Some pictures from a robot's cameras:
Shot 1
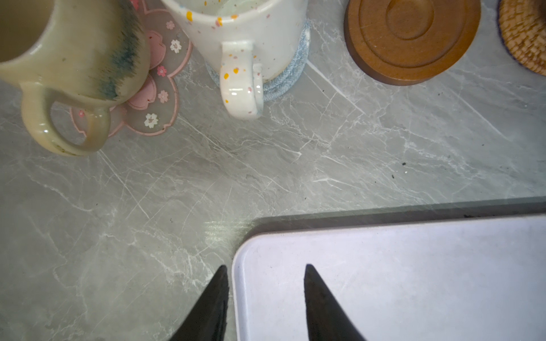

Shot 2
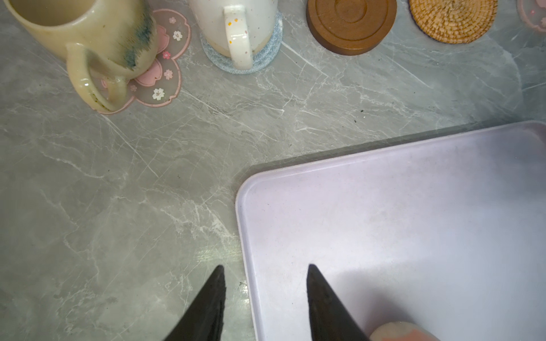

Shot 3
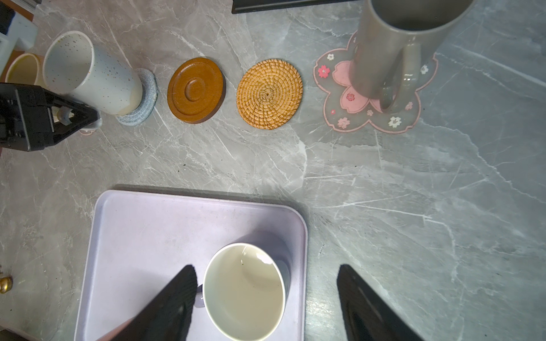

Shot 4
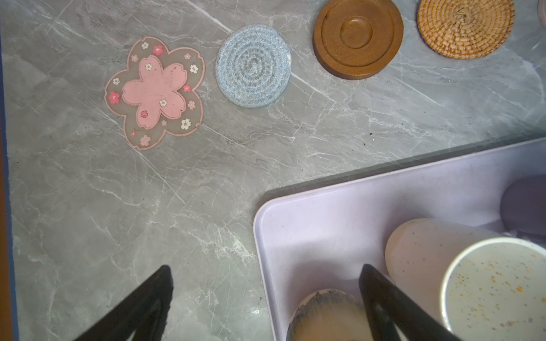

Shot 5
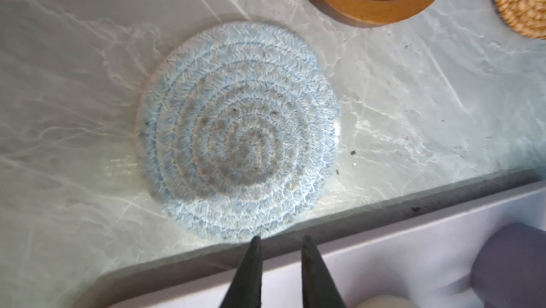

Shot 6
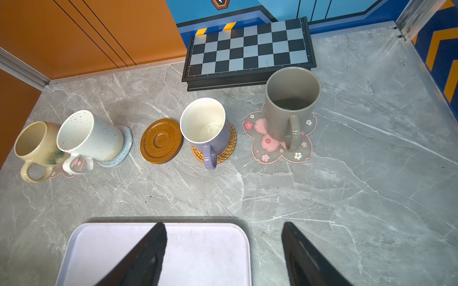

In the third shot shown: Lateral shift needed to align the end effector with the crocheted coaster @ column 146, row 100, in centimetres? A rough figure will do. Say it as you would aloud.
Twenty-two centimetres to the left
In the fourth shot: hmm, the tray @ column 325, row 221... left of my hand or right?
Right
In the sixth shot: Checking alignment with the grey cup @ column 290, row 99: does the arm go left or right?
Right
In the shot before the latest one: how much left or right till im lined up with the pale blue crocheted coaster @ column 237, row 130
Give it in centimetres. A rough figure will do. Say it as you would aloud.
Two centimetres to the left
